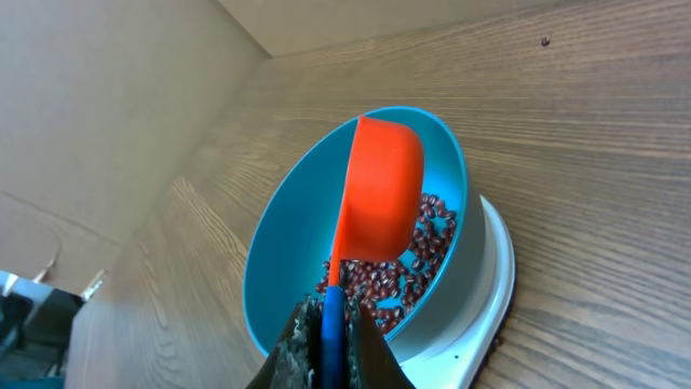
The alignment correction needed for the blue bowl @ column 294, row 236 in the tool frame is 4.0 centimetres to the left and 7.8 centimetres down.
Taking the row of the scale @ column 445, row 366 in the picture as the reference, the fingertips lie above it.
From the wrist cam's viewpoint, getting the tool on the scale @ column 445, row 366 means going down.
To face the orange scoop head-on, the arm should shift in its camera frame up.
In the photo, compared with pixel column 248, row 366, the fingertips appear higher.
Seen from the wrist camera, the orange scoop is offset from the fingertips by 1.4 centimetres to the right.
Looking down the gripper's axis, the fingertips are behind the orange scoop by 4.4 centimetres.
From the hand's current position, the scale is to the right.
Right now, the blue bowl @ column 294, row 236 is 19.2 centimetres from the gripper tips.
